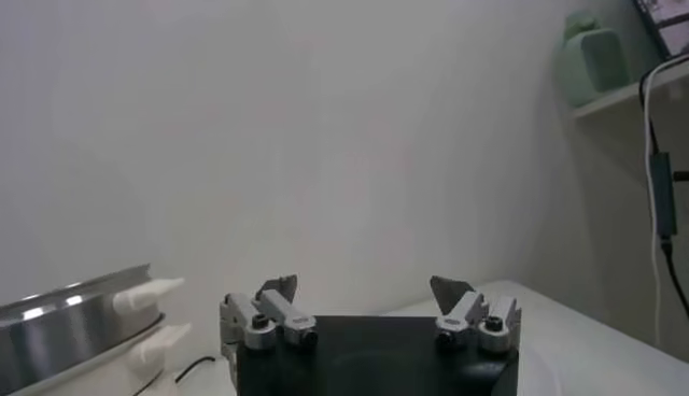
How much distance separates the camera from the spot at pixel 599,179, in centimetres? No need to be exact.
69 cm
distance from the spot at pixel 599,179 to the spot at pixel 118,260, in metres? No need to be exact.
0.93 m
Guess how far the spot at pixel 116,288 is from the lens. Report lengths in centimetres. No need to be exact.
36 cm
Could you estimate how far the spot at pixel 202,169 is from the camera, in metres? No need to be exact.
0.65 m
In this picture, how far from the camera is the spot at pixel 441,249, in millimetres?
678 mm
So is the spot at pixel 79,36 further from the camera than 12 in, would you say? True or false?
true
